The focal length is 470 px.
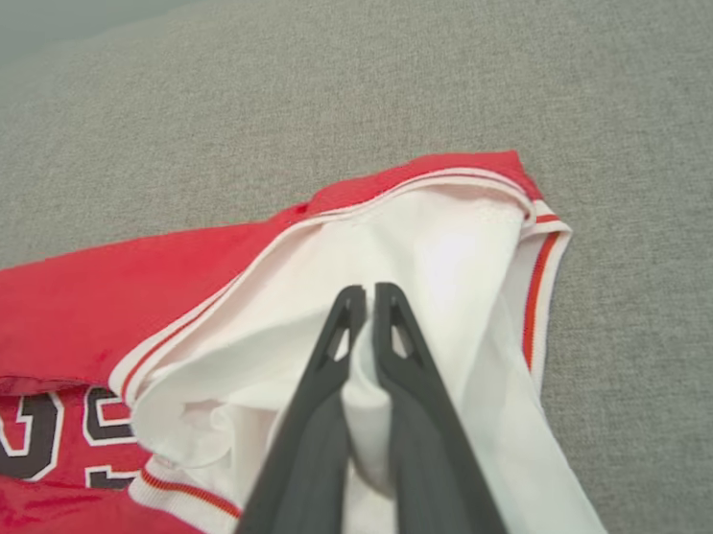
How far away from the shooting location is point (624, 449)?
14.6cm

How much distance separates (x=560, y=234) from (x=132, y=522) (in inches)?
7.25

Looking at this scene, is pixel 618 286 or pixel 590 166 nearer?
pixel 618 286

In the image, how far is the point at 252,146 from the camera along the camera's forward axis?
0.809ft

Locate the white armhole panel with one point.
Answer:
[430, 272]

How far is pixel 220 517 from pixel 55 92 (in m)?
0.343

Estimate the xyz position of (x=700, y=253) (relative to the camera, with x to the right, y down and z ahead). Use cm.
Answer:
(12.2, -0.5, 16.6)

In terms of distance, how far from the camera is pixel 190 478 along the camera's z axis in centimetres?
15.0

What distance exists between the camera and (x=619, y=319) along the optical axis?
0.163 metres

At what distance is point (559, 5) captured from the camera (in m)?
0.248

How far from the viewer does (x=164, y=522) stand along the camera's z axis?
15.3cm

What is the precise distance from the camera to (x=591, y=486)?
0.472 ft

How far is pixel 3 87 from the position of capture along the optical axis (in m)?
0.384

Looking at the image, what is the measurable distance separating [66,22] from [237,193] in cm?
69.2

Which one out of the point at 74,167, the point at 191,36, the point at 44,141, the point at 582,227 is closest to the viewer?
the point at 582,227

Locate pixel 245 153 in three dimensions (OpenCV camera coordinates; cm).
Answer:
(-5.8, -5.9, 24.5)

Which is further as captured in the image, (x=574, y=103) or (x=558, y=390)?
(x=574, y=103)

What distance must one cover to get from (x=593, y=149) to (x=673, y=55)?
69mm
